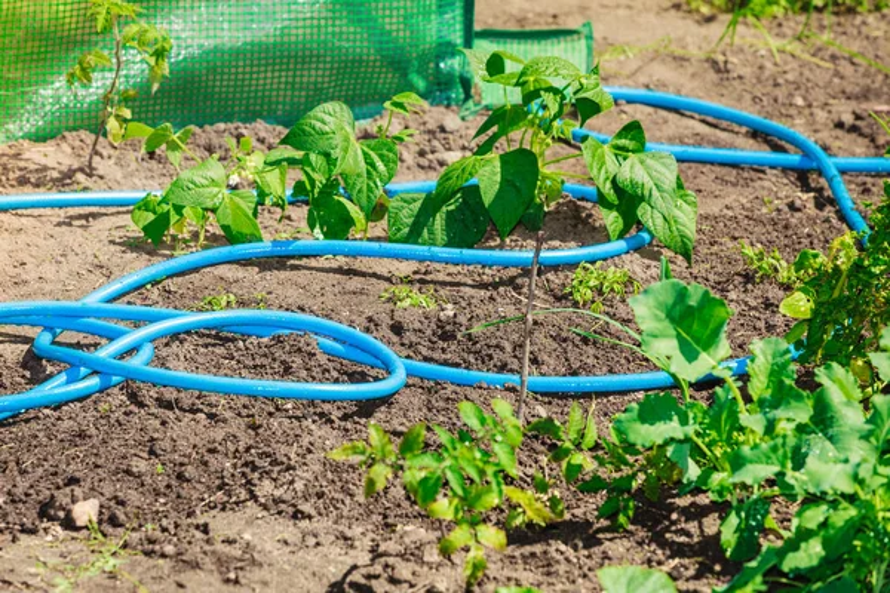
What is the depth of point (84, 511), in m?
5.10
